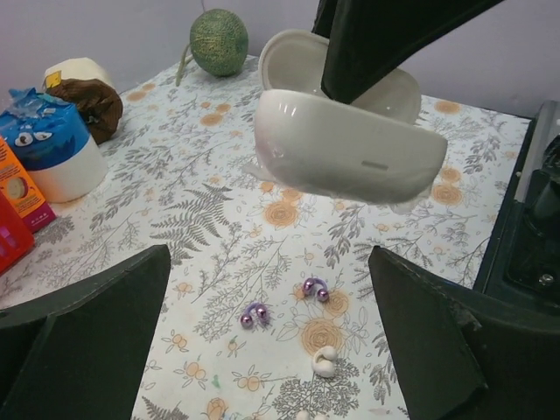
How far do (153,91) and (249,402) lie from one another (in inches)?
24.74

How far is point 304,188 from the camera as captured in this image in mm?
99

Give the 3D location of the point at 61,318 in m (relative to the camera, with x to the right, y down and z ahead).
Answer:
(-0.046, 0.023, 0.075)

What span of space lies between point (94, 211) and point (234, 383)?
31.8 cm

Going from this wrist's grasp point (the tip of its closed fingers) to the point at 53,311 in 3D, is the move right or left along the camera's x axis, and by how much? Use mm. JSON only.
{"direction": "left", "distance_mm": 49}

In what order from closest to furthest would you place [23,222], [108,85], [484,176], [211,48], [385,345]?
[385,345], [23,222], [484,176], [108,85], [211,48]

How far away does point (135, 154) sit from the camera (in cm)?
56.6

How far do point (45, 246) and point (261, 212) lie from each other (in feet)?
0.95

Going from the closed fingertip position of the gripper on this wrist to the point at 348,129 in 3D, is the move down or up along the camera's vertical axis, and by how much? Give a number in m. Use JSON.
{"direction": "up", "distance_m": 0.041}

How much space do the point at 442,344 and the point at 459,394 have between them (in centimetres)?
1.2

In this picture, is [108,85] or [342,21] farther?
[108,85]

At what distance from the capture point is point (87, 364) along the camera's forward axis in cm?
8.5

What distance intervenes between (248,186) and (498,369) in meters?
0.44

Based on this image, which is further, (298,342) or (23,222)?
(23,222)

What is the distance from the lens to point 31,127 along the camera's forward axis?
436 millimetres

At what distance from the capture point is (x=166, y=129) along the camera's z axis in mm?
608

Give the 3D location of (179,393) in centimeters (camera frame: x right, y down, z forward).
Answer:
(-8.6, 16.6, 31.4)

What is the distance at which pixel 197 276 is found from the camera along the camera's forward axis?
399 mm

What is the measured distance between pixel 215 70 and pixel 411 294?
679 mm

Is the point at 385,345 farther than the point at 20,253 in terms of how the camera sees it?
No

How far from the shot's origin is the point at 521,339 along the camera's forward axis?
60mm

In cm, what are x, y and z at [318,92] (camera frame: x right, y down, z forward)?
(1.5, -4.0, 11.4)

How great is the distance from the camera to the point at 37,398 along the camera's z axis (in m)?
0.07

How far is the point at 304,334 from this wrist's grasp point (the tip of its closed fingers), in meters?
0.22

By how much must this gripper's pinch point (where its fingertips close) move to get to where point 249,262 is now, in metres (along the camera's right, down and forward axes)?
(-0.026, 0.041, 0.256)

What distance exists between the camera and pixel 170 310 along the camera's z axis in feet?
1.22

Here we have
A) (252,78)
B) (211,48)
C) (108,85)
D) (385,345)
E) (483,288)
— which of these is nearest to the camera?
(385,345)
